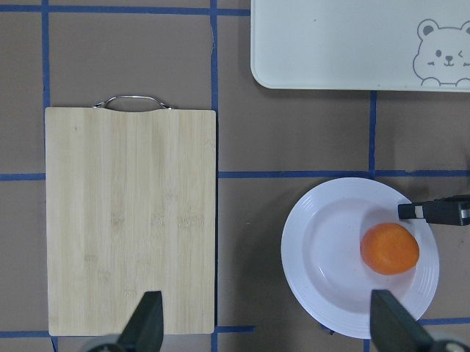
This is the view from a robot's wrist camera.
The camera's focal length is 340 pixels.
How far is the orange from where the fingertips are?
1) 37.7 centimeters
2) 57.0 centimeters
1) 37.7 centimeters

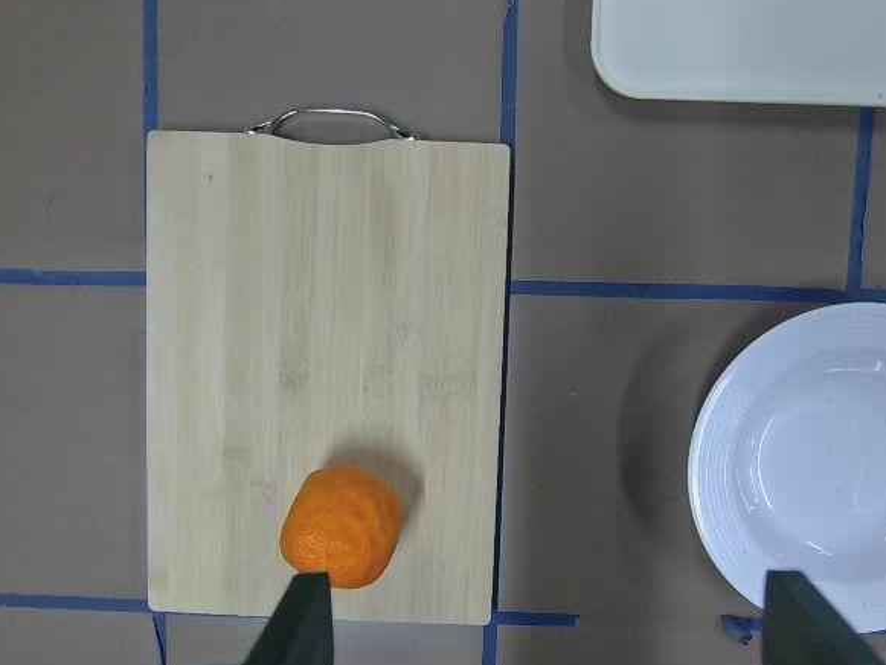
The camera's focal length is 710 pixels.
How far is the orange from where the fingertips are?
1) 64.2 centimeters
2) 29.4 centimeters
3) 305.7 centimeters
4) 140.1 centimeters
2) 29.4 centimeters

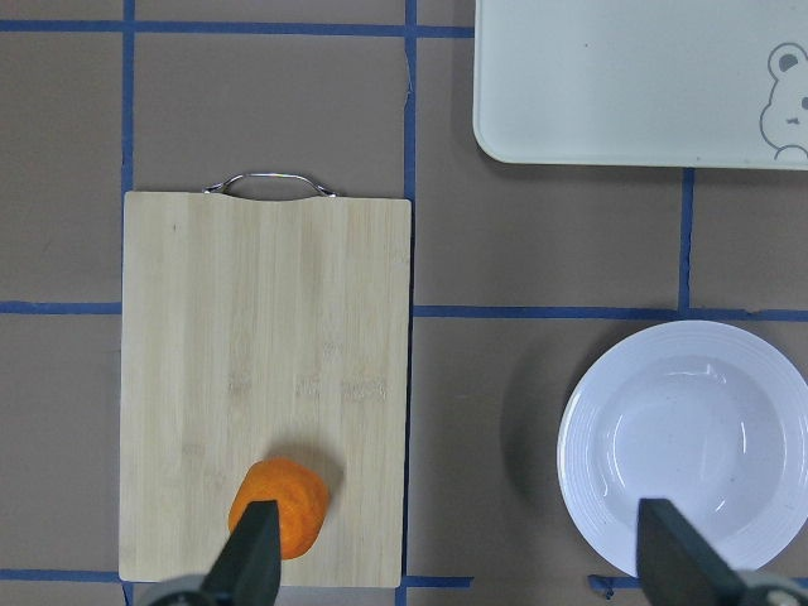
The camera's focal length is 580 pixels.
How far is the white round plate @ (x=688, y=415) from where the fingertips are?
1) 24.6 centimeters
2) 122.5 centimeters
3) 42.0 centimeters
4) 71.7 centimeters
3) 42.0 centimeters

